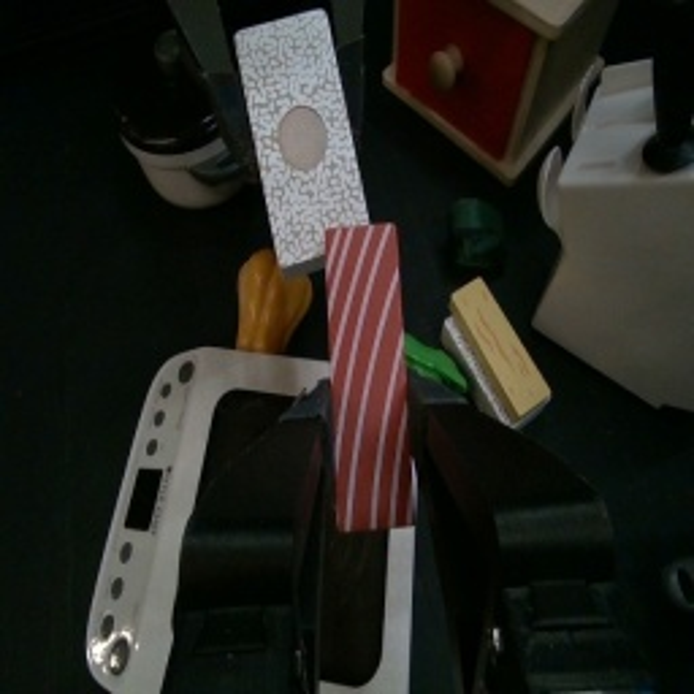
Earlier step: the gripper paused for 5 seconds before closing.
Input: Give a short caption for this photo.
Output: Gripper holding a red striped block over toys
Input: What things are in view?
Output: A striped red block, a white patterned block with an oval, a toy induction cooktop, a lidded pot, a red and wooden box with a knob, a yellow and white block, a white container, and some orange and green objects.
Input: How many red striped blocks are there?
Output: One
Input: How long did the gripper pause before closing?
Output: 5 seconds
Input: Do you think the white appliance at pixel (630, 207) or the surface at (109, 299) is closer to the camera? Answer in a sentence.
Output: That would be the white appliance at pixel (630, 207).
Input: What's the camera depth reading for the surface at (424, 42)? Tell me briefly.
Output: About 34.6 cm from the camera.
